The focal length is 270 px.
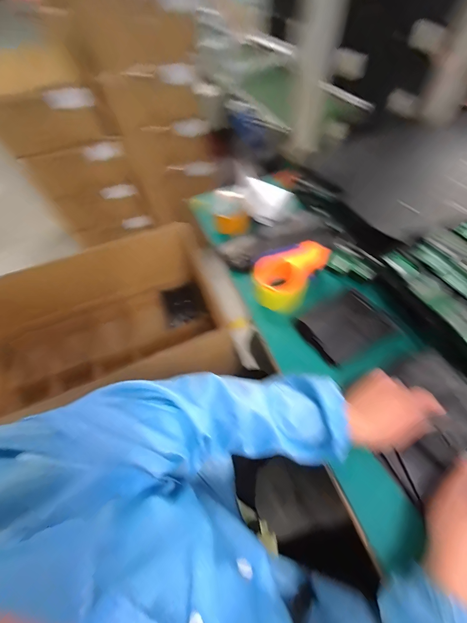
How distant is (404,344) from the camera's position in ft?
1.55

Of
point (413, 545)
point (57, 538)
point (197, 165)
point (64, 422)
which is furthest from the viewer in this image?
point (197, 165)

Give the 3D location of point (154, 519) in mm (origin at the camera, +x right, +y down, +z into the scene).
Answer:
(-77, 204, 265)

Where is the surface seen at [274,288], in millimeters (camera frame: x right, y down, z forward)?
(86, -49, 563)

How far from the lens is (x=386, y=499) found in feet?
1.25

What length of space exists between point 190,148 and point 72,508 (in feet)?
5.33

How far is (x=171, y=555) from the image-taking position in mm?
249

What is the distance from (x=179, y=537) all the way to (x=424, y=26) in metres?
2.40

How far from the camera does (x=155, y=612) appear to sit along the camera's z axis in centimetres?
20.7

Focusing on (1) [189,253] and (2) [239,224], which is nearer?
(2) [239,224]

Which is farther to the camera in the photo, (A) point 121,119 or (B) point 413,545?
(A) point 121,119

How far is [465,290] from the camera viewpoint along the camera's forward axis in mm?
482

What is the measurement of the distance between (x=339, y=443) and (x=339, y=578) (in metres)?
0.31

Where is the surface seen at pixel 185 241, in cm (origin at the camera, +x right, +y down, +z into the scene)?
(-15.1, -22.0, 84.7)

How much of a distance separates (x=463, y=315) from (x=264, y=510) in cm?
82.9

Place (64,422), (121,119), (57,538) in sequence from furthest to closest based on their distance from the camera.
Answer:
(121,119) → (64,422) → (57,538)

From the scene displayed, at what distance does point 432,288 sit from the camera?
46.7 centimetres

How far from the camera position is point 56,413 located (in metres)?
0.26

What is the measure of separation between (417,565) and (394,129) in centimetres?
157.0

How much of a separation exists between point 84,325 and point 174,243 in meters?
0.41

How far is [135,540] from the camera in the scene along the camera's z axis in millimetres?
234

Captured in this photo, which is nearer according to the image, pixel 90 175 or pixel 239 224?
pixel 239 224

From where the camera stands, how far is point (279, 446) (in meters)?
0.41
